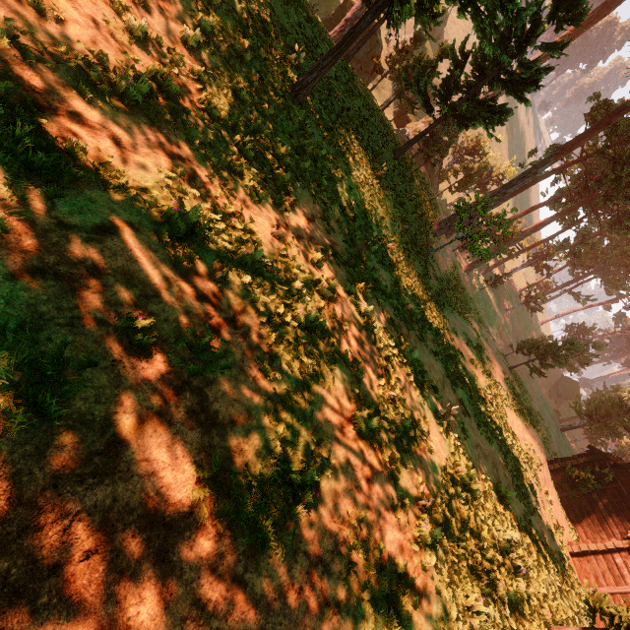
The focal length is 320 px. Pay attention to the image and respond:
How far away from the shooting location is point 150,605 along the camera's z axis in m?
3.00

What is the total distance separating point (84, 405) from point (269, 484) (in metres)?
2.65

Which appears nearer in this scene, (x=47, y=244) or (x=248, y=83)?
(x=47, y=244)

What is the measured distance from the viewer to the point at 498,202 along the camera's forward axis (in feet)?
94.0

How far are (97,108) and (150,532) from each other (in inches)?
263

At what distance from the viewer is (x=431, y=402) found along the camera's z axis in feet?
35.9

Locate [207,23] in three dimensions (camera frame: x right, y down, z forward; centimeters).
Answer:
(-323, -874, 943)

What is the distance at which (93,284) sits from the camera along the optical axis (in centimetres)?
404

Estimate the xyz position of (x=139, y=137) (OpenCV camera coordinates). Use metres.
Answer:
(-3.38, -3.41, 6.05)

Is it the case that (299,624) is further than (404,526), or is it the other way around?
(404,526)

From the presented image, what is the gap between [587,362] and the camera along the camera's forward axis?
135 feet

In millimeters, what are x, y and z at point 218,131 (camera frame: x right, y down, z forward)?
(-2590, -4904, 8414)

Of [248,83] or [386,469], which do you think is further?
[248,83]

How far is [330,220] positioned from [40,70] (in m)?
8.57

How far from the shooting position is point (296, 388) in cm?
596

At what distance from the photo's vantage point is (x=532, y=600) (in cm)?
927

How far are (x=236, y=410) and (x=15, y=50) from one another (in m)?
6.46

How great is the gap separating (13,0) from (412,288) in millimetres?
15943

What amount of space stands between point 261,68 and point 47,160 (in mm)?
10075

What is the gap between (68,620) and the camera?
2.58 meters

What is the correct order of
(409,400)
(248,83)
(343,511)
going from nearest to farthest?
(343,511) → (409,400) → (248,83)

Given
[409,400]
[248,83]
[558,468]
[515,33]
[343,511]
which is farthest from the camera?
[558,468]

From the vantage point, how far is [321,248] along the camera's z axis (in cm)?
1012
